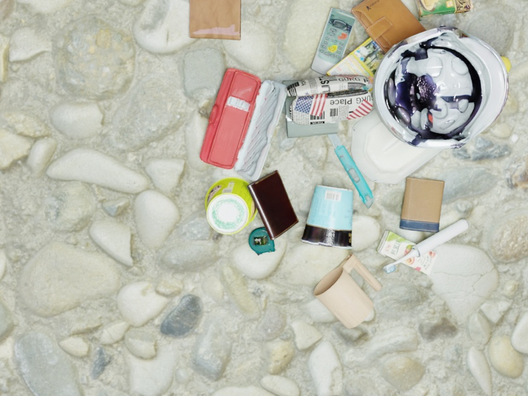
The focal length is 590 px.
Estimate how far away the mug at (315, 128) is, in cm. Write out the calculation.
Edge pixels: (296, 80), (296, 137)
True span ≈ 11.6 cm
Span in pixels = 137 − 80 = 57 px
Distance from the camera = focal length × true span / span in pixels = 590 × 11.6 / 57 = 120.1 cm
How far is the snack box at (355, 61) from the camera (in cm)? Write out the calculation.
Edge pixels: (327, 75), (372, 39)
True span ≈ 11.5 cm
Span in pixels = √((372 − 327)² + (75 − 39)²) = 58 px
Distance from the camera = focal length × true span / span in pixels = 590 × 11.5 / 58 = 117.0 cm
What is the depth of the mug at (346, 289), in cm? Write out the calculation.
Edge pixels: (330, 271), (372, 318)
True span ≈ 13.3 cm
Span in pixels = √((372 − 330)² + (318 − 271)²) = 63 px
Distance from the camera = focal length × true span / span in pixels = 590 × 13.3 / 63 = 124.6 cm
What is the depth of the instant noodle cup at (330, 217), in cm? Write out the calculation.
Edge pixels: (328, 186), (328, 246)
True span ≈ 12.4 cm
Span in pixels = 246 − 186 = 60 px
Distance from the camera = focal length × true span / span in pixels = 590 × 12.4 / 60 = 121.9 cm
